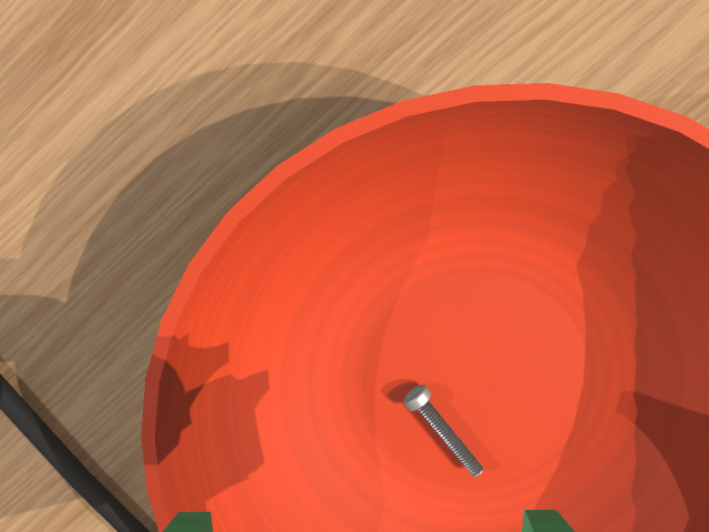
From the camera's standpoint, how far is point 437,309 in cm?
17.7

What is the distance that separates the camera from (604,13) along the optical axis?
0.534 feet

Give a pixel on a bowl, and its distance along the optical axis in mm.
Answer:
(463, 297), 176 mm

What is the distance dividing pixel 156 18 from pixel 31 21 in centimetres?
3.3

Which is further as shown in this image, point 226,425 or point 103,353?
point 103,353

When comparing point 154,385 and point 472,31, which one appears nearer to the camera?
point 154,385

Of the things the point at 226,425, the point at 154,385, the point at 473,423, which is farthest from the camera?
the point at 473,423

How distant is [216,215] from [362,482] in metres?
0.09

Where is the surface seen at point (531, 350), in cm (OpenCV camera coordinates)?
(4.8, 2.3, 17.8)

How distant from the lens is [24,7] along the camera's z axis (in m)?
0.17

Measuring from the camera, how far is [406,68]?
0.17 metres

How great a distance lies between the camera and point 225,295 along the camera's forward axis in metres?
0.15

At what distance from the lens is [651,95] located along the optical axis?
167 millimetres

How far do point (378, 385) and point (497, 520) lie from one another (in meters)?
0.05

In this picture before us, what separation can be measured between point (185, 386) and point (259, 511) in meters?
0.04

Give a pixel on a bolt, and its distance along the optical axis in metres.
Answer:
[441,427], 0.179 metres

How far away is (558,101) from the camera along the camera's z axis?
123mm

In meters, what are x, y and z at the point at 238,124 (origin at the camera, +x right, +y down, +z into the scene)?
(-0.030, -0.037, 0.172)

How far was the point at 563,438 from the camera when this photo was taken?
18.4 cm
